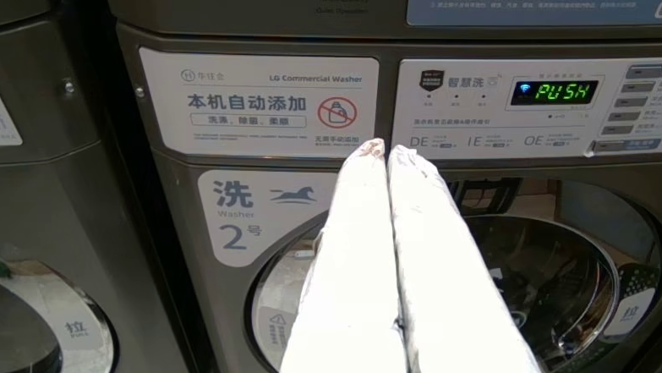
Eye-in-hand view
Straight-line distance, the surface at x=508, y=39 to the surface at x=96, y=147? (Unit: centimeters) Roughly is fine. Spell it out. Thirty-nine centimetres.
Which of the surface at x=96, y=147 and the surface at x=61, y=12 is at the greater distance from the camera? The surface at x=96, y=147.
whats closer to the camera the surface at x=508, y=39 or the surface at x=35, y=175 The surface at x=508, y=39.
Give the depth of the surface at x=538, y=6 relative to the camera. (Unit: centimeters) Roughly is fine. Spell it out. Forty centimetres.
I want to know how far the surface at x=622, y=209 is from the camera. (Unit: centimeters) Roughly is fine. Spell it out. Fifty-eight centimetres.
